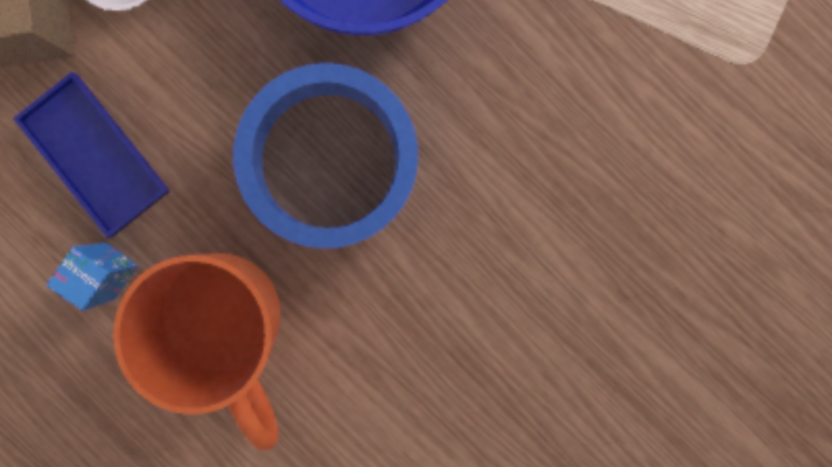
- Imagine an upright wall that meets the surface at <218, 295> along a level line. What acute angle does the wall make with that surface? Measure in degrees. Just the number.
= 90
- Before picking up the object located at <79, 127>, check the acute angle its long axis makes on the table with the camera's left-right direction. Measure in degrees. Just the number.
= 51
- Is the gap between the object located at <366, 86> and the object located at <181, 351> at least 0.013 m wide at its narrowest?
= yes
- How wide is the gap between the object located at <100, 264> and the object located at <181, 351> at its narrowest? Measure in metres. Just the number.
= 0.017
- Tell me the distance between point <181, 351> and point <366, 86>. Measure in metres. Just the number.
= 0.183
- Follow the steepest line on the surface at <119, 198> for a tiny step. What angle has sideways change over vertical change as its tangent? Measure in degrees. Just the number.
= 90
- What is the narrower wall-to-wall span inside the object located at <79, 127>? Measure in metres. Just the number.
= 0.038
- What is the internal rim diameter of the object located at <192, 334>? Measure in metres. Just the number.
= 0.069
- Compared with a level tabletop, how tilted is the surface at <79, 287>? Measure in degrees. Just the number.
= 1
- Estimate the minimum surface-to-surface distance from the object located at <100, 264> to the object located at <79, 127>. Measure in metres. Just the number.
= 0.004
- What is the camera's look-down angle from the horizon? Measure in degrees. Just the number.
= 86
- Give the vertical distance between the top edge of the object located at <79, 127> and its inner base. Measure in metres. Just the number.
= 0.008
